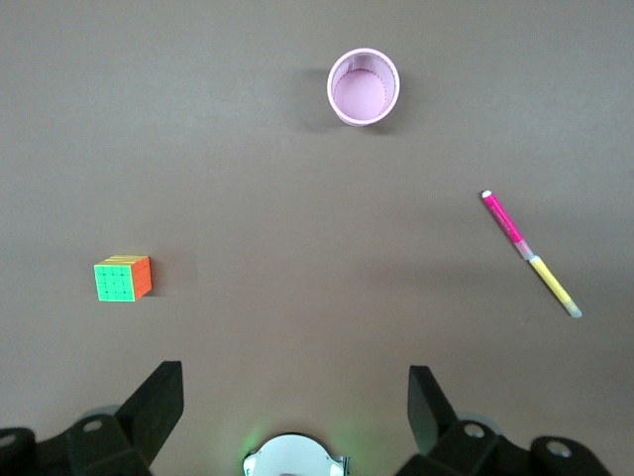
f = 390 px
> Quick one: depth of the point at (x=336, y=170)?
59.5 centimetres
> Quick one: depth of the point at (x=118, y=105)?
58.8 centimetres
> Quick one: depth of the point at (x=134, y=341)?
68.0 centimetres
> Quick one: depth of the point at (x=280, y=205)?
61.2 centimetres
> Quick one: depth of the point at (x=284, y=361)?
67.5 centimetres
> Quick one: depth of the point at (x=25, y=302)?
67.1 centimetres
